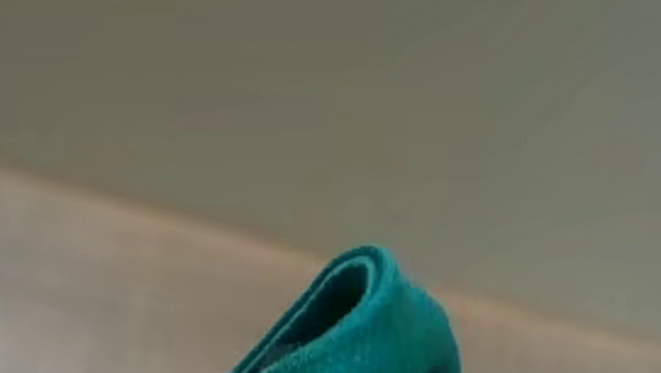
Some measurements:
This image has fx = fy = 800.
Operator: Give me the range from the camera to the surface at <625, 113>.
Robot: 57.7 cm.
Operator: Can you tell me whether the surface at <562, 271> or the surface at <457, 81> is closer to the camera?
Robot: The surface at <457, 81>.
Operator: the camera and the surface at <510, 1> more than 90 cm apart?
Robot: Nope.
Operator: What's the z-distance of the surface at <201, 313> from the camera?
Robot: 63.3 cm.
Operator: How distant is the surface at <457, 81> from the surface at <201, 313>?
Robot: 26.7 cm.
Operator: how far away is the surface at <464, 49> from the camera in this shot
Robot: 55.4 cm.
